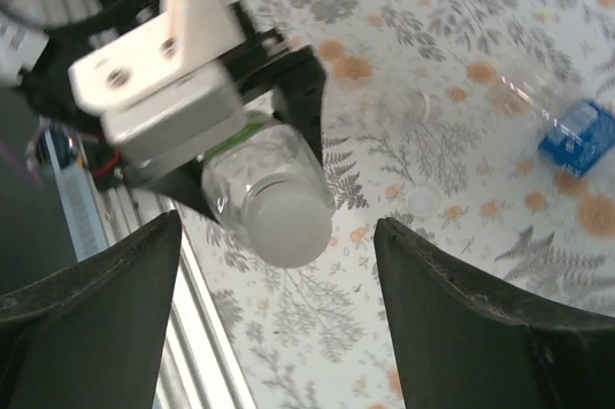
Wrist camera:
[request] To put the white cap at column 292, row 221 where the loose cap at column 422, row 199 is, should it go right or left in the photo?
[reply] Right
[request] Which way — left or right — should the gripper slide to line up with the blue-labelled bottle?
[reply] Right
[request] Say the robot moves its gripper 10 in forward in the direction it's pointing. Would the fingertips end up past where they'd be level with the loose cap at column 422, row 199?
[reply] Yes
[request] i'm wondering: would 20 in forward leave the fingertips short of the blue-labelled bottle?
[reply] No
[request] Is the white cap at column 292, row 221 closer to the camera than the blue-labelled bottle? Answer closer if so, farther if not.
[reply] Closer
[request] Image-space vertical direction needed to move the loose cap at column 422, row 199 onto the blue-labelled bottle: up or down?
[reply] Up
